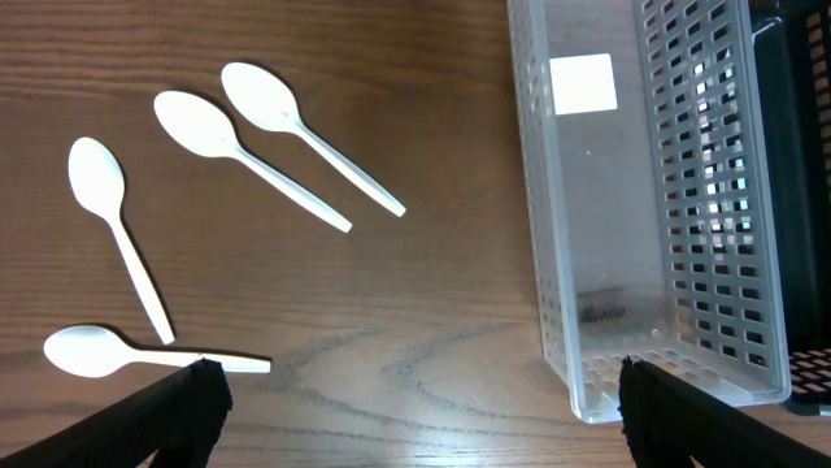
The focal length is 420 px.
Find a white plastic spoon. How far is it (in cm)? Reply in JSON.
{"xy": [96, 177], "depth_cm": 31.5}
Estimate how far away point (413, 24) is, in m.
0.329
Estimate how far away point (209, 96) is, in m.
0.320
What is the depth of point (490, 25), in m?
0.331
